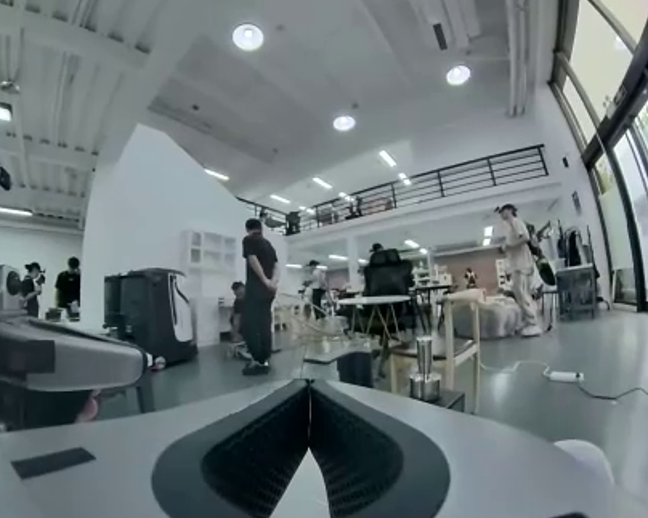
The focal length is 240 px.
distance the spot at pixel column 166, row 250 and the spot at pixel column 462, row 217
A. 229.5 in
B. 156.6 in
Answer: A. 229.5 in
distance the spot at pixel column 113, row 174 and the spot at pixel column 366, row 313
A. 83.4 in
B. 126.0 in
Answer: B. 126.0 in
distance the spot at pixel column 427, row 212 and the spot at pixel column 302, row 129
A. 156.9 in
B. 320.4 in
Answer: A. 156.9 in
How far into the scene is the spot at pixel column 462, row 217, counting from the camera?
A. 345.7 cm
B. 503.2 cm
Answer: B. 503.2 cm
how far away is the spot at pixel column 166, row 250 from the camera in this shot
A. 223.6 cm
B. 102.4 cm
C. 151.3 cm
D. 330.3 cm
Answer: D. 330.3 cm
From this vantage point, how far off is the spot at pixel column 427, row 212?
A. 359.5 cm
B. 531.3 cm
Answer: B. 531.3 cm
